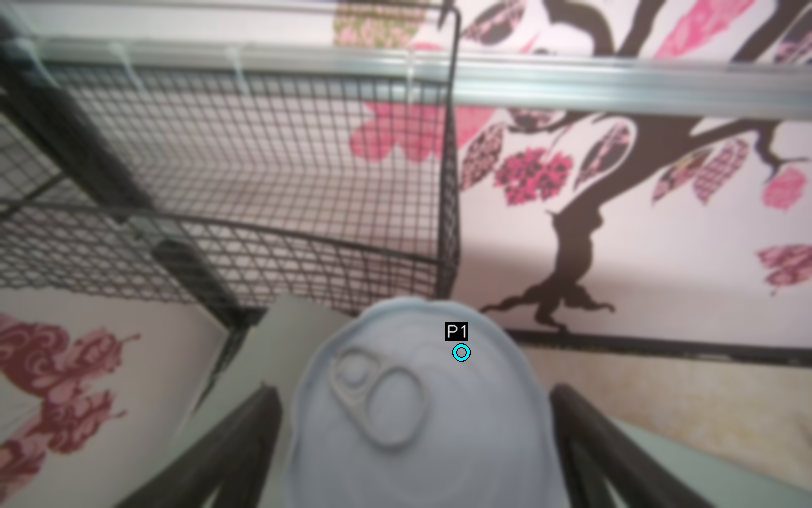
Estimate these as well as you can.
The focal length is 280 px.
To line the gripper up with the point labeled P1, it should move 1.7 cm to the right and 1.7 cm up.
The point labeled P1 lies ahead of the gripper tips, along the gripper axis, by 0.5 cm.
